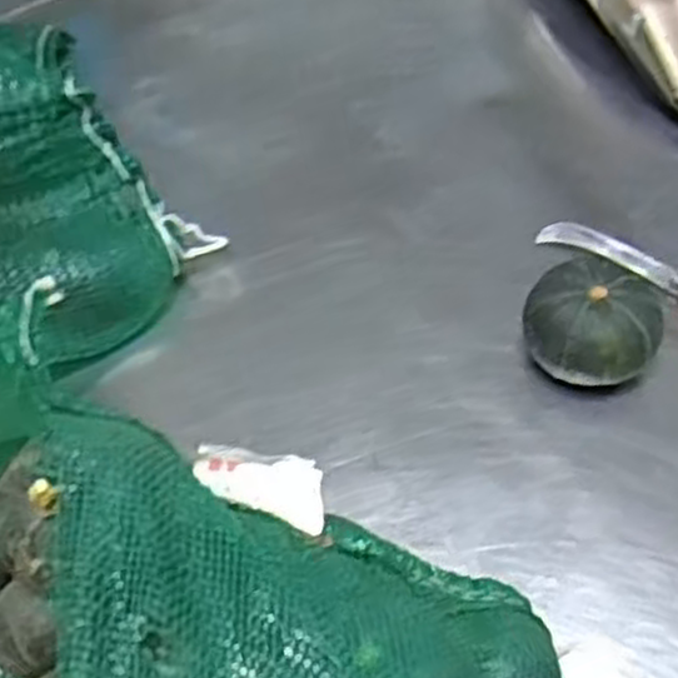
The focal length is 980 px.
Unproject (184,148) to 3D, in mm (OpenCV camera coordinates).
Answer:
(-128, -160, 846)

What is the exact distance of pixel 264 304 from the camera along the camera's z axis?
0.76 metres

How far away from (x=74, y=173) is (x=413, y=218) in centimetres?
25.2

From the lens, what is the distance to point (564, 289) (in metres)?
0.65

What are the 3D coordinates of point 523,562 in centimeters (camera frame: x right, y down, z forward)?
(11.7, 14.1, 61.0)

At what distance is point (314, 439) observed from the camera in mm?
684

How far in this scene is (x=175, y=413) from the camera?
713mm

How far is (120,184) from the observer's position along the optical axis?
743 millimetres

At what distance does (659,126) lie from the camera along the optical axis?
2.751ft

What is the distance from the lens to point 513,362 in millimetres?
708

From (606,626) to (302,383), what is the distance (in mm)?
270

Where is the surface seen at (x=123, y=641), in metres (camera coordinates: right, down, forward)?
(-0.095, 0.134, 0.444)

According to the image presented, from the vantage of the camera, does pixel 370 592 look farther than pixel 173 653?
Yes

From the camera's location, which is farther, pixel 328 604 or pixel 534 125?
pixel 534 125

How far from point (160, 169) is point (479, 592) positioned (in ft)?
1.54

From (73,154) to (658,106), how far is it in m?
0.49

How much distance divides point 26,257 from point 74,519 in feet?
0.92

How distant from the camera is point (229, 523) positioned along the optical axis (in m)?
0.49

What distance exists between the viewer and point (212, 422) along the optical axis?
0.70 m

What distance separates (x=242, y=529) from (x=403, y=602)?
88mm

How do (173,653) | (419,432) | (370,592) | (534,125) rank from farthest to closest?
(534,125) → (419,432) → (370,592) → (173,653)

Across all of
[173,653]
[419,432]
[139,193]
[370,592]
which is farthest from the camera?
[139,193]

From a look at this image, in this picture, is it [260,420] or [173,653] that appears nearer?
[173,653]
